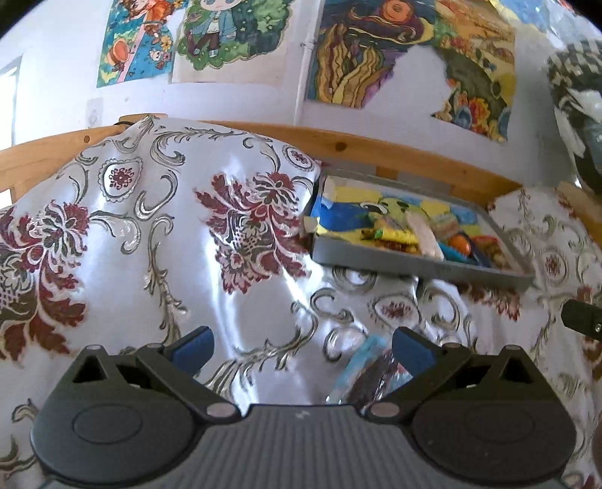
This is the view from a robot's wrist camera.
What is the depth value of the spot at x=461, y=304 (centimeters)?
30.4 centimeters.
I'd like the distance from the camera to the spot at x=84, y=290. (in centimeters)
18.7 centimeters.
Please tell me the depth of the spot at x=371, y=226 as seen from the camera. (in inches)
16.7 inches.
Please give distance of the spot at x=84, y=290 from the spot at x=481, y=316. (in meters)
0.433 meters.
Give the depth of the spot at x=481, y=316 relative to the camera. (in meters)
0.298 meters.
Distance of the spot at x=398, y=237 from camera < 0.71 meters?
Yes.
